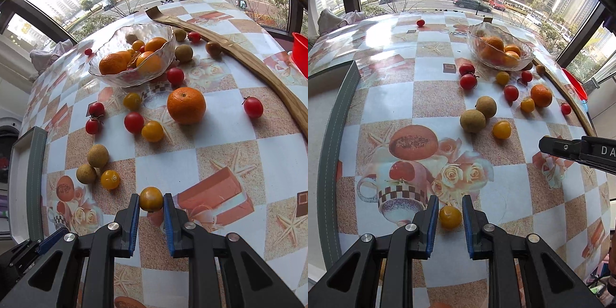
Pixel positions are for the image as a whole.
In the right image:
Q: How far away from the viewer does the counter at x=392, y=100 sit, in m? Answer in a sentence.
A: Measured from the camera, the counter at x=392, y=100 is 0.163 m away.
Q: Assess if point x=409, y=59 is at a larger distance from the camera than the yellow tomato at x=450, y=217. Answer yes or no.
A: yes
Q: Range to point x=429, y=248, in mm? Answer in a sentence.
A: The range from the camera to point x=429, y=248 is 63 mm.
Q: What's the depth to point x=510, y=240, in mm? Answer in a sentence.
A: In camera coordinates, point x=510, y=240 has a depth of 69 mm.
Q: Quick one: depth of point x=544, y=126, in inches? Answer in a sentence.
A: The estimated depth of point x=544, y=126 from the camera is 8.0 in.
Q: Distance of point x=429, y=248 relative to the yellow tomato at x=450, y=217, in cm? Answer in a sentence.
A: A string stretched from the yellow tomato at x=450, y=217 to point x=429, y=248 would measure 5.6 cm.
